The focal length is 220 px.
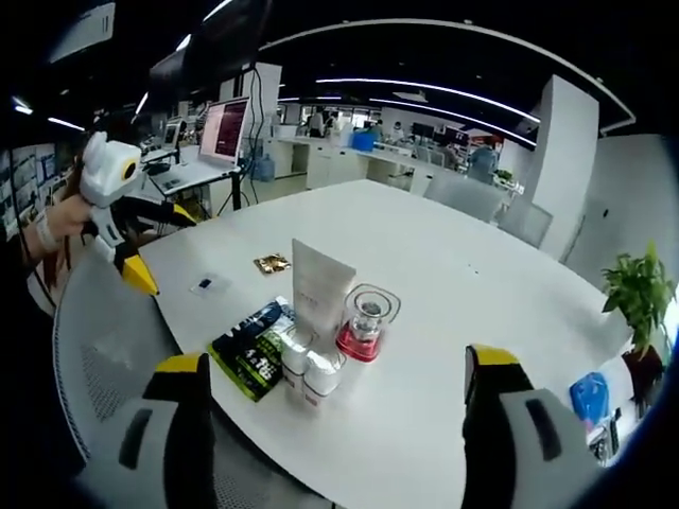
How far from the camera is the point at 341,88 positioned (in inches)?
183.54

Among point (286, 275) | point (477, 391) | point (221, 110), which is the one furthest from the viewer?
point (221, 110)

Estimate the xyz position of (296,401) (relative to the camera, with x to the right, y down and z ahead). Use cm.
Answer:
(-4.9, 17.7, 22.3)

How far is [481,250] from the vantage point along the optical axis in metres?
0.64

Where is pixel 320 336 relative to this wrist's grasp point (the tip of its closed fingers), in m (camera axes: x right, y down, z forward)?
(-0.025, 0.015, 0.052)

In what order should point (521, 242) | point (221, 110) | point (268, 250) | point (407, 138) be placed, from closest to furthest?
point (268, 250) < point (221, 110) < point (521, 242) < point (407, 138)

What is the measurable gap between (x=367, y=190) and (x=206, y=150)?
2.427 feet

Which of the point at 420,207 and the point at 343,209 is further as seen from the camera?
the point at 420,207

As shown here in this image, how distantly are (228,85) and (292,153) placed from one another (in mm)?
2118

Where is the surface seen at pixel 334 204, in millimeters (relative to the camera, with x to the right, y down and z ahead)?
(-10, -182, 808)

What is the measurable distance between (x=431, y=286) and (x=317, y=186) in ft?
9.51

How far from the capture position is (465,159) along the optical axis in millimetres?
3584

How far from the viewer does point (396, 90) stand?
14.475 ft

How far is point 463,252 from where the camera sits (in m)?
0.61

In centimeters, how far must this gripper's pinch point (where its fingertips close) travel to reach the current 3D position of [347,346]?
4.4

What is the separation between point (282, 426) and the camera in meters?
0.19

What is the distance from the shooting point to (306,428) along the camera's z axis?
193 millimetres

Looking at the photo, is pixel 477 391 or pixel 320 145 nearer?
pixel 477 391

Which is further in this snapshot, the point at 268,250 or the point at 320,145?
the point at 320,145

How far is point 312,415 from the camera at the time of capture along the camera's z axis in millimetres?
210

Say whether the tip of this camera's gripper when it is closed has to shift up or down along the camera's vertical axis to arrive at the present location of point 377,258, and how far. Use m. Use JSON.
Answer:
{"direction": "up", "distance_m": 0.045}

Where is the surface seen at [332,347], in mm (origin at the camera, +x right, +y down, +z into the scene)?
(-4, 77, 172)

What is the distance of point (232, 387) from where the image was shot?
0.22 meters

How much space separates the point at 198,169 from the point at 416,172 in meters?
2.15

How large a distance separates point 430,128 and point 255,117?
3757 millimetres

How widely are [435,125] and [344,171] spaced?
3588 mm

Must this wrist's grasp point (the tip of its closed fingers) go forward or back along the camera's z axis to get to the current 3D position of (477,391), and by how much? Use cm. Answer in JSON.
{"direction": "back", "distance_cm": 6.6}
